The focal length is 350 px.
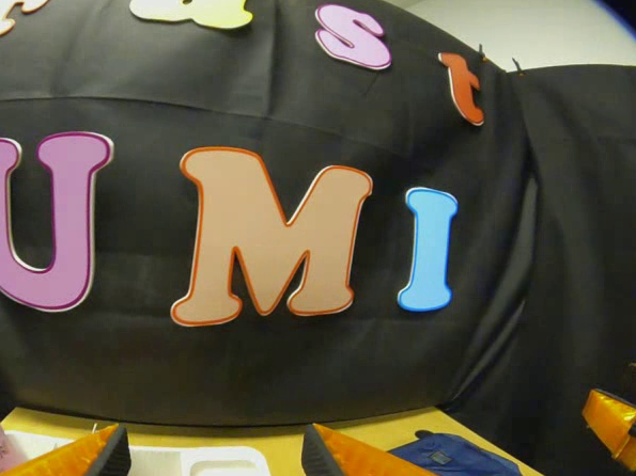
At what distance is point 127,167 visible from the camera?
1.395 feet

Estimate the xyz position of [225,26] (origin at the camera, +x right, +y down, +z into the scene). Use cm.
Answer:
(-12.3, -42.5, 47.4)

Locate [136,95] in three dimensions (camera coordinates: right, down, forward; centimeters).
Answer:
(-24.6, -25.1, 41.4)

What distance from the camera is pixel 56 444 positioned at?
235 mm

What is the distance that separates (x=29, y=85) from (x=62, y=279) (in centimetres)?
36.0

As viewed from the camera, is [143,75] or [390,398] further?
[390,398]

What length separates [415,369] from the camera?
2.449ft

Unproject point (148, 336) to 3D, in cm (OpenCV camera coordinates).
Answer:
(-27.2, 18.2, 48.3)

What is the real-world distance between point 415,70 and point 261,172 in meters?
0.39

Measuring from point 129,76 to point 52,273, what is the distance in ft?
1.21

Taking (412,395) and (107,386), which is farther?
(412,395)

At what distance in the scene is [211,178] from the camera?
1.565 feet

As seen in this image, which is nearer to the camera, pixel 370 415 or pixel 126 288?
pixel 126 288

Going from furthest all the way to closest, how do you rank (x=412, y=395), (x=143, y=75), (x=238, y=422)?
(x=412, y=395) > (x=238, y=422) > (x=143, y=75)

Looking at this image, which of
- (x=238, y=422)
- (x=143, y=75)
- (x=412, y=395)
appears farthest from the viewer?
(x=412, y=395)

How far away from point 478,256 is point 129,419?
0.88 m

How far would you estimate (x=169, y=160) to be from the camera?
1.478 ft

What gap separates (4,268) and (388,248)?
0.67 m

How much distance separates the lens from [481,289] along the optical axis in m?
0.78

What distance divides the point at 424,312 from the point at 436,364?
0.19 m

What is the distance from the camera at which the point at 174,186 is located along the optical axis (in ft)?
1.50

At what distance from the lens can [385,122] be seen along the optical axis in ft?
1.94

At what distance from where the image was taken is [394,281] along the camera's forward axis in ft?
2.20
